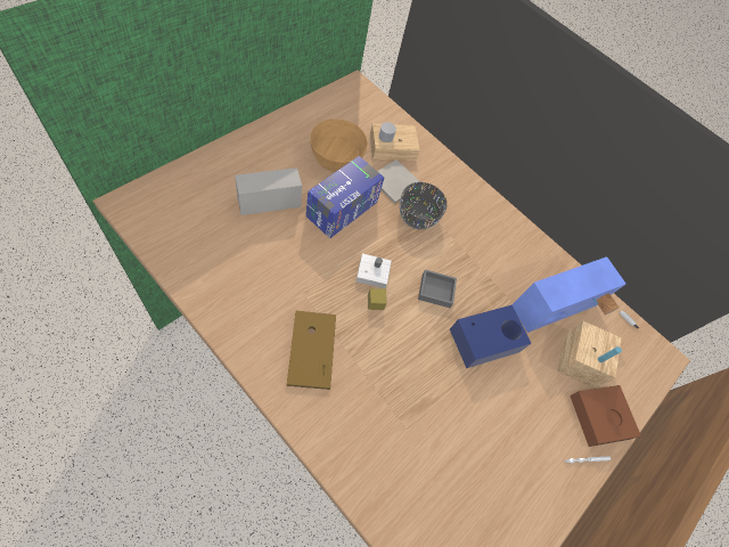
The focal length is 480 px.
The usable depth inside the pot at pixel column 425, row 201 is 0.048 metres.
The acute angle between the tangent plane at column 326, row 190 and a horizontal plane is 0 degrees.
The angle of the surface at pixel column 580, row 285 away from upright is 90 degrees.
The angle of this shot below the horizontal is 60 degrees.
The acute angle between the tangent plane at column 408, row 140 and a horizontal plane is 0 degrees.
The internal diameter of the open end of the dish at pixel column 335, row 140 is 0.128 metres.
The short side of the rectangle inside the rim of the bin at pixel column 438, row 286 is 0.054 metres.
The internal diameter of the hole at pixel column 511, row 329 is 0.042 metres.
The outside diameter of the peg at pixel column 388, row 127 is 0.036 metres.
